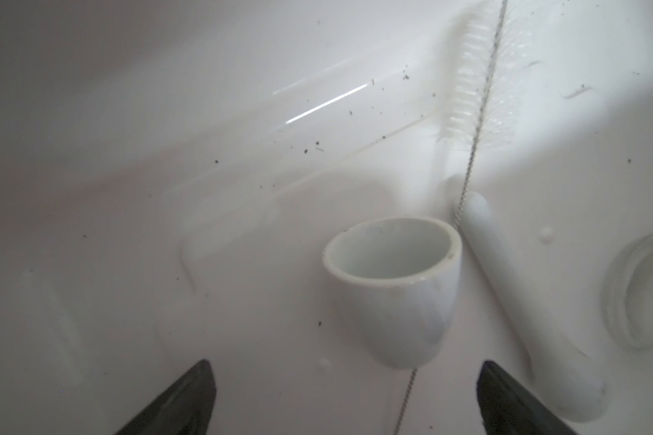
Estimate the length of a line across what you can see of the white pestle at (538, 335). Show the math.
Physical span ≈ 9.8 cm
Endpoints: (460, 222), (595, 418)
Apparent span = √((595 - 460)² + (418 - 222)²) = 238 px
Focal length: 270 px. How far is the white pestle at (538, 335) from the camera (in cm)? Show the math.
Depth = focal length × physical span / apparent span = 270 × 9.8 / 238 = 11.1 cm
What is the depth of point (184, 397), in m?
0.078
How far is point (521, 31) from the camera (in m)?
0.107
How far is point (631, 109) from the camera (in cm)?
12.0
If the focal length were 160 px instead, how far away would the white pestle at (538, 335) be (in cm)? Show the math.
Depth = focal length × physical span / apparent span = 160 × 9.8 / 238 = 6.6 cm
